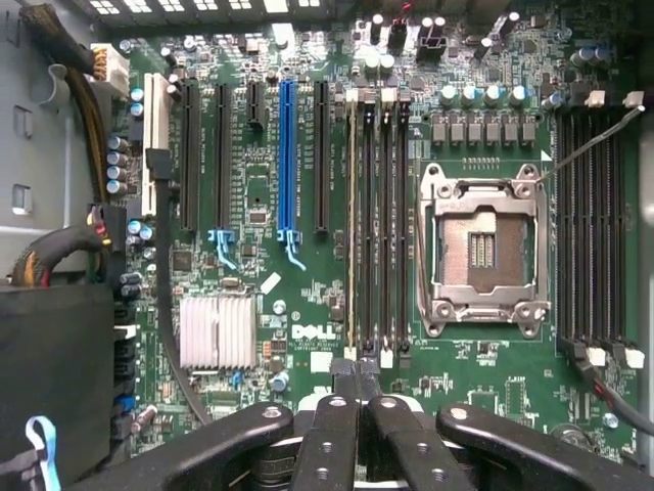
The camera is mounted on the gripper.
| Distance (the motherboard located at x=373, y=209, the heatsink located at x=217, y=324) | 0.118 m |
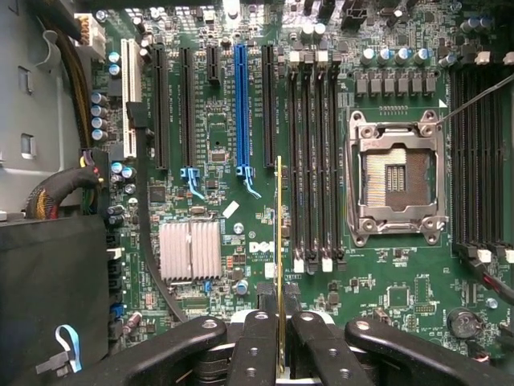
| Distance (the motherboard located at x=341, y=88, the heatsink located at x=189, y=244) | 0.167 m |
